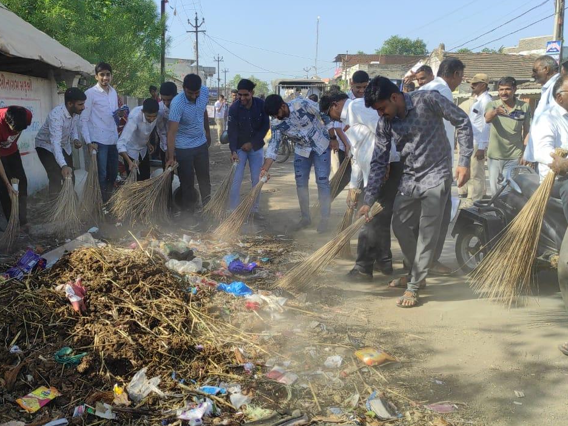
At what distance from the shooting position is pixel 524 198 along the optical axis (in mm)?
4807

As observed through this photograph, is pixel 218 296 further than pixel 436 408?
Yes

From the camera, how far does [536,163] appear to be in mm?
5287

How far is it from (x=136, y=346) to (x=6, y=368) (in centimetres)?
72

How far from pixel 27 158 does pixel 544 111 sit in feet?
23.0

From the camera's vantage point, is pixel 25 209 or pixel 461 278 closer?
pixel 461 278

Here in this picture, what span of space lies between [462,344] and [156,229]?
3.75 m

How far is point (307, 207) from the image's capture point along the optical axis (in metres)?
7.02

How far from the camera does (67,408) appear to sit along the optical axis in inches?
111

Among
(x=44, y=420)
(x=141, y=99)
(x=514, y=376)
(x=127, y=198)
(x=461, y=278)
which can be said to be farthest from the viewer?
(x=141, y=99)

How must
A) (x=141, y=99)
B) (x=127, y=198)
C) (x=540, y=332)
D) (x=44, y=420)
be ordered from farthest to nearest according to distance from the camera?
(x=141, y=99) > (x=127, y=198) > (x=540, y=332) > (x=44, y=420)

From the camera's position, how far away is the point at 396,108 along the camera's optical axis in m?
4.33

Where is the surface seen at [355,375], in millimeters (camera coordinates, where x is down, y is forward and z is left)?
(957, 3309, -418)

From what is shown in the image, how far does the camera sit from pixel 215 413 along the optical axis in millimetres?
2838

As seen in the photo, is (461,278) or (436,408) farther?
(461,278)

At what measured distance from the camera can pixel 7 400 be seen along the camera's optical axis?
2858 millimetres

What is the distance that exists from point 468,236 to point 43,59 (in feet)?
18.3

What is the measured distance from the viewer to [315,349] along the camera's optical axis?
11.9 ft

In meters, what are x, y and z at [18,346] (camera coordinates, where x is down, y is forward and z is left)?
(0.82, 3.33, 1.62)

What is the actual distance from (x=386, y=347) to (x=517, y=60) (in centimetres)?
2838

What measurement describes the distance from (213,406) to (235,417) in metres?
0.14

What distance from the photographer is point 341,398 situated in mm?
3070

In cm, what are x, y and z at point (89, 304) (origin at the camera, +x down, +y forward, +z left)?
(62, 371, 131)
